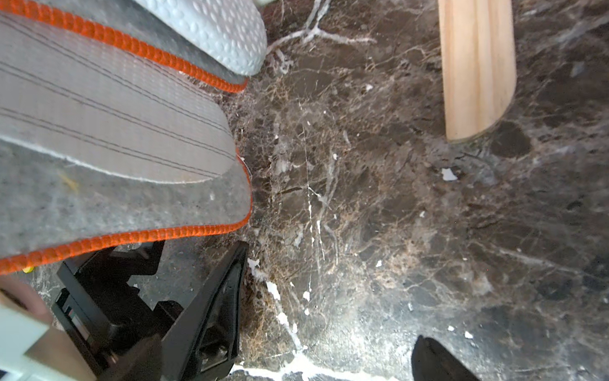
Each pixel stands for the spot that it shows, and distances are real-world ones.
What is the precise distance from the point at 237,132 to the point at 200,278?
12.7cm

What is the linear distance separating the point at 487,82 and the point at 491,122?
0.018m

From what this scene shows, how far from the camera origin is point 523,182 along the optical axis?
14.7 centimetres

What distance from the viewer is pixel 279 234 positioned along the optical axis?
0.211 metres

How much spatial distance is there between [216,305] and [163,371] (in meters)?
0.039

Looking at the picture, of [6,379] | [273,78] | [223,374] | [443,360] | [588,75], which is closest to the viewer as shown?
[443,360]

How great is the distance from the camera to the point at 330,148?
19.3 cm

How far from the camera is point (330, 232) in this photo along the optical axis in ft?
0.632

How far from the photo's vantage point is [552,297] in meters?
0.140

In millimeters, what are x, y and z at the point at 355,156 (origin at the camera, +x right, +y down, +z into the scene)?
(32, -21, 186)

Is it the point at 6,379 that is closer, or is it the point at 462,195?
the point at 6,379

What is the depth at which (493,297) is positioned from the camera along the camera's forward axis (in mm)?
151

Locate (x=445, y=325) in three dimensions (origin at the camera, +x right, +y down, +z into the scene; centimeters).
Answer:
(7.6, 6.9, 16.0)

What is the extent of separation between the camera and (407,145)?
17.2 cm

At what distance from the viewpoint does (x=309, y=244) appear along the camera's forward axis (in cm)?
20.0

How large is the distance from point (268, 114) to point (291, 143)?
31mm

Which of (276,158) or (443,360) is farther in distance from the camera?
(276,158)

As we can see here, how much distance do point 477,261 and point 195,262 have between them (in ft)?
0.708

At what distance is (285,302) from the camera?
0.682 feet

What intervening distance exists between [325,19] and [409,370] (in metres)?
0.215

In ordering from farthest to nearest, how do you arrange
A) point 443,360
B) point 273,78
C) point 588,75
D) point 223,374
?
point 273,78
point 223,374
point 588,75
point 443,360

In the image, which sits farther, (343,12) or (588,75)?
(343,12)

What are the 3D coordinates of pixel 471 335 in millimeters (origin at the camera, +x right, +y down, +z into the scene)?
(87, 71, 155)
